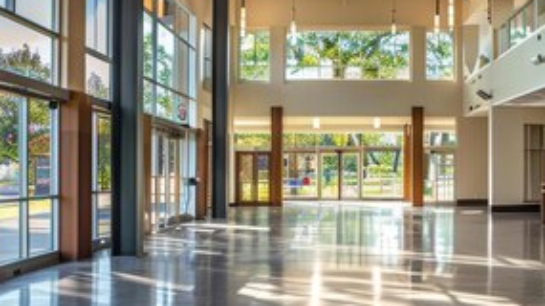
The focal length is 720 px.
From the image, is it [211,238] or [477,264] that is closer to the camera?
[477,264]

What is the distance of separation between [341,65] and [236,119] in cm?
423

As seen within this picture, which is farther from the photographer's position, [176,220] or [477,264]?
[176,220]

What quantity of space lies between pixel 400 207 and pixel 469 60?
5602 millimetres

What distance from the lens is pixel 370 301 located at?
7311mm

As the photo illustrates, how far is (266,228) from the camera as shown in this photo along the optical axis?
16.2 m

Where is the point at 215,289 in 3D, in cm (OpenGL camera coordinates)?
(-63, -152, -808)

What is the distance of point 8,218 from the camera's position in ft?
31.0

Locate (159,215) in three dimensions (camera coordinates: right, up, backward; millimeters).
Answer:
(-2543, -1413, -16582)

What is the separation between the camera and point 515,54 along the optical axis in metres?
17.9

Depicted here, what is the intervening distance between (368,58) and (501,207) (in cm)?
738

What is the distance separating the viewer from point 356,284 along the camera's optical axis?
8.42 meters

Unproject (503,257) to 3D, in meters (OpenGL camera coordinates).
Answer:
(3.55, -1.60, -10.94)

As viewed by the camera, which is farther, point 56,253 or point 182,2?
point 182,2

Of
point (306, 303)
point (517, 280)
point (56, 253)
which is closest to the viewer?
point (306, 303)

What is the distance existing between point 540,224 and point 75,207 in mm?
11364

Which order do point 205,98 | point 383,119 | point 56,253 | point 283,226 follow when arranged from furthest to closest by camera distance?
point 383,119 > point 205,98 > point 283,226 > point 56,253

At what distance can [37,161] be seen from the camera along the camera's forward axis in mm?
10147

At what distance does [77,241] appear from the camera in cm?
1083

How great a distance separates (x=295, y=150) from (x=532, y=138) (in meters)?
10.6

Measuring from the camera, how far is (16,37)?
950cm

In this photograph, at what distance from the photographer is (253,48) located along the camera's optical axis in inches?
1013

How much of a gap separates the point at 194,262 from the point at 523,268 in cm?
458
